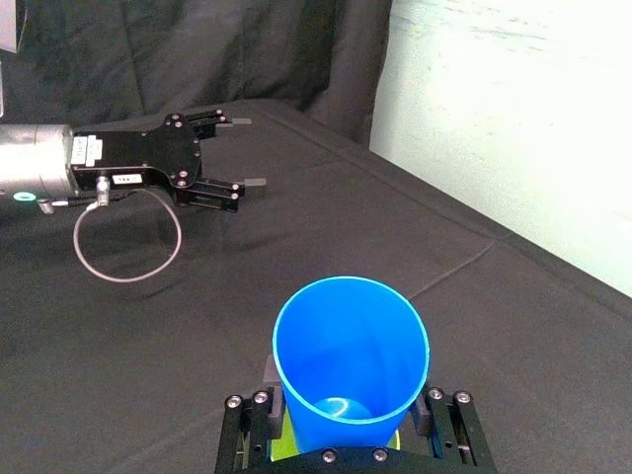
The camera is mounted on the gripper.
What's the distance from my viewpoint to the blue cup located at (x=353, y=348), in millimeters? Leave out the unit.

185

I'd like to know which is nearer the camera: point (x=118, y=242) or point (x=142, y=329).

point (x=142, y=329)

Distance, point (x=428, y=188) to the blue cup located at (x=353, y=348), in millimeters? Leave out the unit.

410

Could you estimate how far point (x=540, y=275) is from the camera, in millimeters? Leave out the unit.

413

